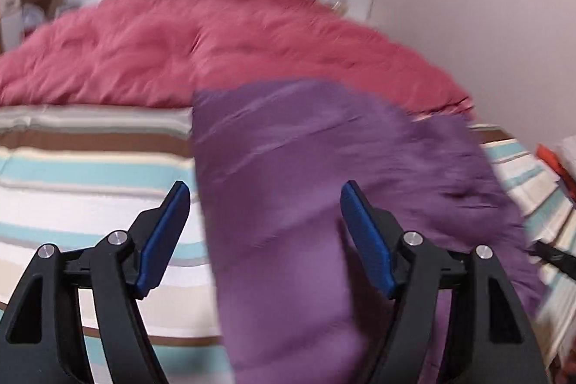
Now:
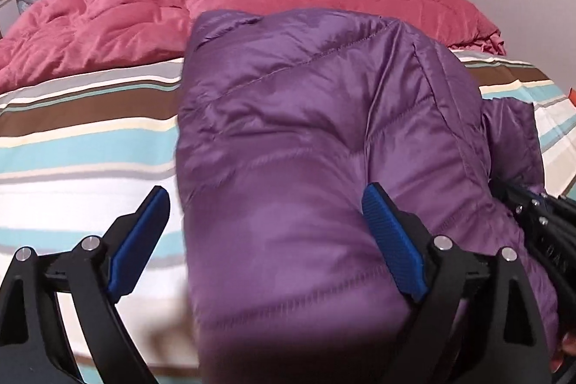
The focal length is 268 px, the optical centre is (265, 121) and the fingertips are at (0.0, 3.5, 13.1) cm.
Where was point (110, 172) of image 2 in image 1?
[138, 194]
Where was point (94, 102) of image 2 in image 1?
[124, 137]
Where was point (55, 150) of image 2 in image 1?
[88, 170]
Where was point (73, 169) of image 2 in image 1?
[107, 188]
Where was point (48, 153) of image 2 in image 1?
[79, 172]
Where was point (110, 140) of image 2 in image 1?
[137, 170]
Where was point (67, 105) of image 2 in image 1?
[97, 134]
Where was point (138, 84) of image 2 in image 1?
[158, 130]
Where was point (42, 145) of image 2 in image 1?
[74, 165]
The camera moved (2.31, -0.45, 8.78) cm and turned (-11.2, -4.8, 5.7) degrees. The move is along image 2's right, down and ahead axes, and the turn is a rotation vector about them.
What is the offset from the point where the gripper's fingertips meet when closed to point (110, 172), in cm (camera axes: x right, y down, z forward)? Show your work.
Same point in image 1: (138, 194)
Lens distortion: too large to triangulate
Estimated depth ≈ 19.2 cm
Right of the camera ≈ -12.8 cm
Down from the camera ≈ 4.2 cm
From the fingertips = (right, down, depth) - fingertips = (-12.8, 4.2, 19.2) - (0.0, 3.5, 13.1) = (-12.8, 0.7, 6.1) cm
Is that point where the fingertips would close? no
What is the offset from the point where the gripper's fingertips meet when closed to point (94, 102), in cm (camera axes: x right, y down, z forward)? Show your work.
Same point in image 1: (124, 137)
Lens distortion: too large to triangulate
Estimated depth ≈ 25.6 cm
Right of the camera ≈ -19.2 cm
Down from the camera ≈ -2.1 cm
From the fingertips = (right, down, depth) - fingertips = (-19.2, -2.1, 25.6) - (0.0, 3.5, 13.1) = (-19.2, -5.6, 12.5) cm
Is that point where the fingertips would close? no
